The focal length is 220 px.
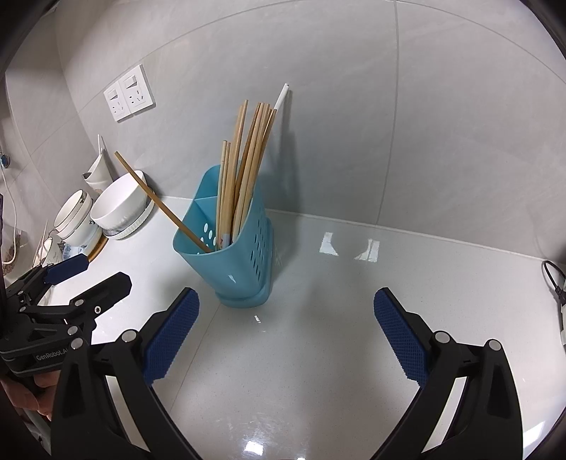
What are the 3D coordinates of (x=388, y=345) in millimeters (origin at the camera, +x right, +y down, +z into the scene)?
(121, 140, 218)

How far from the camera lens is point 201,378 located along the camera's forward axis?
0.215 m

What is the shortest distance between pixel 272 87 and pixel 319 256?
241 mm

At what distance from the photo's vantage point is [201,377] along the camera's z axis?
0.216 metres

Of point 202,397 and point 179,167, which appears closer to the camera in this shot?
point 202,397

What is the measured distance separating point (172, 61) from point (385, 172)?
1.137 feet

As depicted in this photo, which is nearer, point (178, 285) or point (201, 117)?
point (201, 117)

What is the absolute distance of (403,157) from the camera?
235 millimetres

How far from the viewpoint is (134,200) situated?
385 mm

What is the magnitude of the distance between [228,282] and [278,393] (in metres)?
0.145

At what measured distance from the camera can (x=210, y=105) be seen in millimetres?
263

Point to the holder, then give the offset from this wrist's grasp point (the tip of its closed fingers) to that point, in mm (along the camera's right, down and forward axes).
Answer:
(240, 258), offset (-48, -9, 78)

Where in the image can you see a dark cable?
(553, 280)

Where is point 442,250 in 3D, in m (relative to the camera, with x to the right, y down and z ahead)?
(0.249, 0.032, 0.288)

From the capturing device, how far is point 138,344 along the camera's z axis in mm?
59

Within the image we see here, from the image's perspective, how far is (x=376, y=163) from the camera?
0.257 m

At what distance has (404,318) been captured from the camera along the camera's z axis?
0.260ft

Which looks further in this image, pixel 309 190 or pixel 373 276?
pixel 309 190

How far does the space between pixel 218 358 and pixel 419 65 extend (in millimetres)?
412
